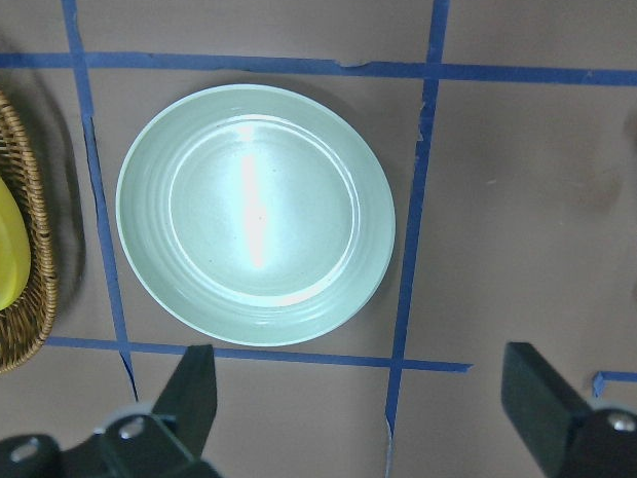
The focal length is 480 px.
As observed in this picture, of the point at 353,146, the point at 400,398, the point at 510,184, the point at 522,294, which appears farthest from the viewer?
the point at 400,398

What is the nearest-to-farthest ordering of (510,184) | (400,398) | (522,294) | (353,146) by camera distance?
1. (353,146)
2. (510,184)
3. (522,294)
4. (400,398)

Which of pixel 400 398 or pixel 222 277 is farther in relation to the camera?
pixel 400 398

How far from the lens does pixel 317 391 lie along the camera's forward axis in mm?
426

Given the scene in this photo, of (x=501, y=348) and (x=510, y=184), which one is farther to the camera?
(x=501, y=348)

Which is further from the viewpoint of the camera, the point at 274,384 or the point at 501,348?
the point at 274,384

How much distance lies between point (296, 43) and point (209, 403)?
0.246 meters

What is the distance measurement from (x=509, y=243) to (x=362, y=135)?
0.137 m

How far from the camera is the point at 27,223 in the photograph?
359 mm

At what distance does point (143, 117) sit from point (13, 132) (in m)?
0.081

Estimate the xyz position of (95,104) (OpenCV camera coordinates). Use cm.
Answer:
(-15.6, -9.4, 33.7)

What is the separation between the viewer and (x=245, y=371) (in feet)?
1.388

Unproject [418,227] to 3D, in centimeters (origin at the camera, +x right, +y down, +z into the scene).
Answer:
(7.5, -0.8, 35.7)

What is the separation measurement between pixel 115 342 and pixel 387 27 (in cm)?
33.6

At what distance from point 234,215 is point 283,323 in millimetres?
93

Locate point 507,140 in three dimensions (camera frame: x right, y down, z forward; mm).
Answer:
(129, -67, 326)

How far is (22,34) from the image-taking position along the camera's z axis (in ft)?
1.055

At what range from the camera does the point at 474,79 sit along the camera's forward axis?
0.312 m

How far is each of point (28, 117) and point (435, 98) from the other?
0.939 feet

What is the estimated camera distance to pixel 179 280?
375mm

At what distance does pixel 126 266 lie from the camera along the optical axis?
38.8cm

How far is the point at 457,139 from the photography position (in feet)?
1.078

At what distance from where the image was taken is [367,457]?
455 millimetres
